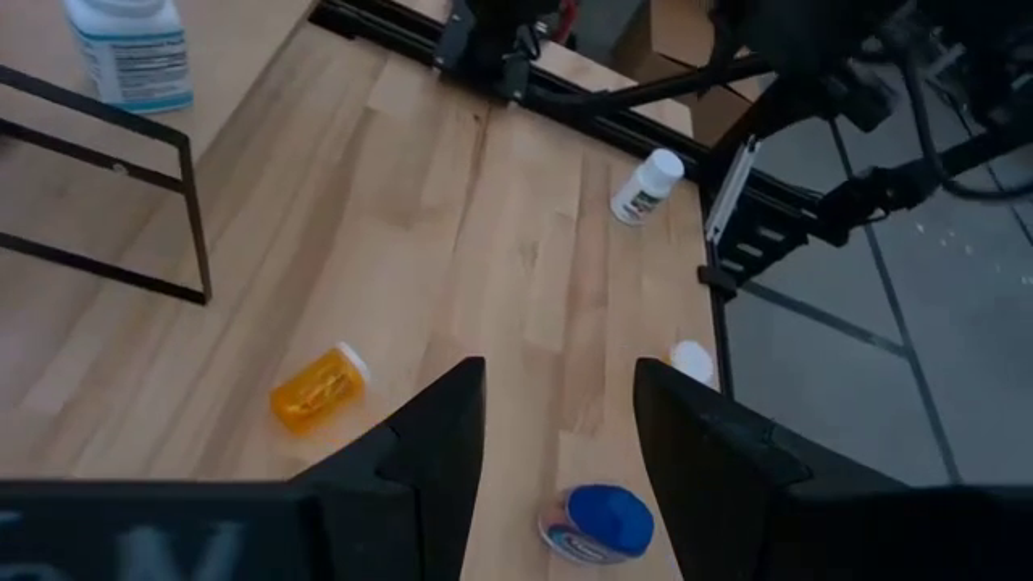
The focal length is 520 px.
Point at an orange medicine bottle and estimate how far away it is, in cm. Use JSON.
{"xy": [328, 384], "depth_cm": 39.8}
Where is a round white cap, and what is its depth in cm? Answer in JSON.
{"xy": [662, 168], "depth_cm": 61.2}
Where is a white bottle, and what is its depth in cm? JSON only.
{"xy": [126, 31], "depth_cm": 27.4}
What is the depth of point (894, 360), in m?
2.21
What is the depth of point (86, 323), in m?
0.38
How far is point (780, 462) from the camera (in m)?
0.07
